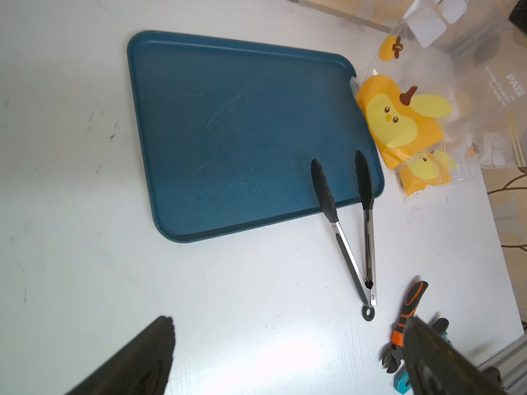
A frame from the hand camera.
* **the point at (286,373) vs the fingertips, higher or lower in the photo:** lower
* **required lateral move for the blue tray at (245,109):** left
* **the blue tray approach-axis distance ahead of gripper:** 30.6 cm
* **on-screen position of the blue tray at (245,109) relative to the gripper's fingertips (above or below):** above
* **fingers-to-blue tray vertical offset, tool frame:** up: 4.1 cm
